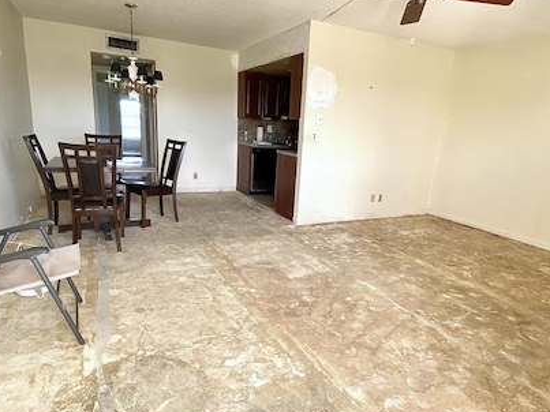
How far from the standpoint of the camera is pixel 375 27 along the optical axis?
410 cm

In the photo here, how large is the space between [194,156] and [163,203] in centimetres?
133

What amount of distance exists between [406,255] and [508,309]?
113 cm

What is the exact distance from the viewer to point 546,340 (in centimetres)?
213

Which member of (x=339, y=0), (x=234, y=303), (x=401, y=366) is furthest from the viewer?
(x=339, y=0)

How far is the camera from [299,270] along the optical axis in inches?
120

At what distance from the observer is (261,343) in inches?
79.7

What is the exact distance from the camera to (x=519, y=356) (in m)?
1.96

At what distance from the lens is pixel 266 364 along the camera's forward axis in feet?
6.03

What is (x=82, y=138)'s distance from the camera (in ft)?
17.5

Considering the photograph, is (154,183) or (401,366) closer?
(401,366)

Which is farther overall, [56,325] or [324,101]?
[324,101]

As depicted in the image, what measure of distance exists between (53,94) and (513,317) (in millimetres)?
5933

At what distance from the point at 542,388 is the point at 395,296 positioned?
1053 mm

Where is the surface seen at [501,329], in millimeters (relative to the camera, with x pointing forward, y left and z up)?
(2235, -1512, -822)

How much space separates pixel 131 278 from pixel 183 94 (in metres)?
3.81

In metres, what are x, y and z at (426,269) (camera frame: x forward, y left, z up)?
(3.20, -1.43, -0.60)

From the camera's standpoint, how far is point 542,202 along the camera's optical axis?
12.9 ft

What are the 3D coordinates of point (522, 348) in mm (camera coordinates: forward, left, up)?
(2037, -1507, -868)

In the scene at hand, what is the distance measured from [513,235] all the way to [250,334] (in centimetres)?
385

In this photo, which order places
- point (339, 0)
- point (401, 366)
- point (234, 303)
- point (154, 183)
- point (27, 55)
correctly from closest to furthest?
point (401, 366), point (234, 303), point (339, 0), point (154, 183), point (27, 55)

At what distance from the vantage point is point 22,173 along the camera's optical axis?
4.09 metres

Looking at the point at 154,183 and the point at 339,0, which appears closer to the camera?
the point at 339,0
